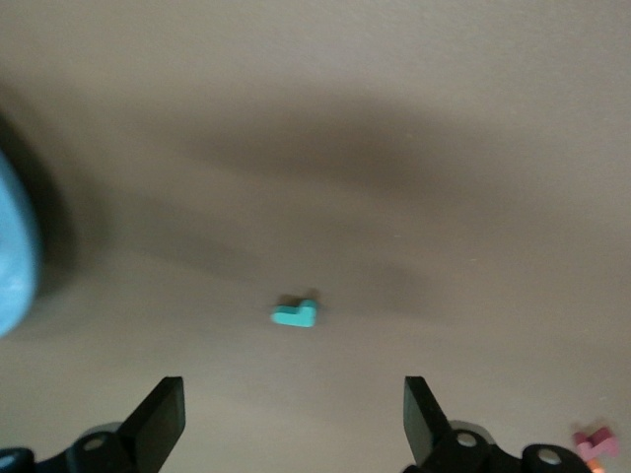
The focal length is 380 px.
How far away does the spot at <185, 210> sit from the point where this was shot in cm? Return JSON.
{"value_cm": 21.8}
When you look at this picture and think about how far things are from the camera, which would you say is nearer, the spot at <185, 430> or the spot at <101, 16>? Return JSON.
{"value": "spot at <101, 16>"}
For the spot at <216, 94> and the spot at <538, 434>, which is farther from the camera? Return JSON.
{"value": "spot at <538, 434>"}
